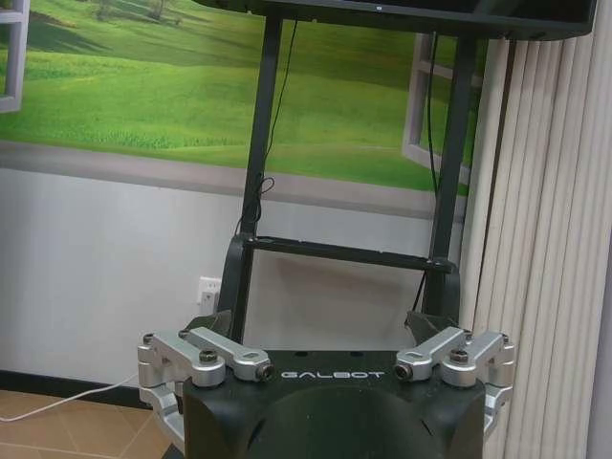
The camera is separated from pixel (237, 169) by 113.2cm.
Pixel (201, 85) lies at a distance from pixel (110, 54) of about 29.4cm.
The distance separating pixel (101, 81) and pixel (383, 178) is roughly 90.5cm.
